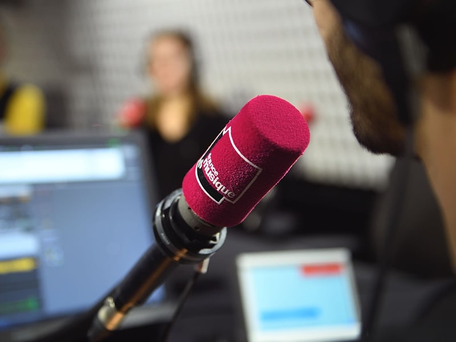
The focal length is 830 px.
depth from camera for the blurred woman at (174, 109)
2.60 m.
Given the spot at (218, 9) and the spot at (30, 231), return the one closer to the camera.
The spot at (30, 231).
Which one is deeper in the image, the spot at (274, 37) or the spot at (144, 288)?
The spot at (274, 37).
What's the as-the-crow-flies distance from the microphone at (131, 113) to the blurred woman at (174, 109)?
0.20 m.
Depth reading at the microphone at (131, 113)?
2.45 m.
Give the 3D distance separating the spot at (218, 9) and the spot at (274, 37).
0.49 m.
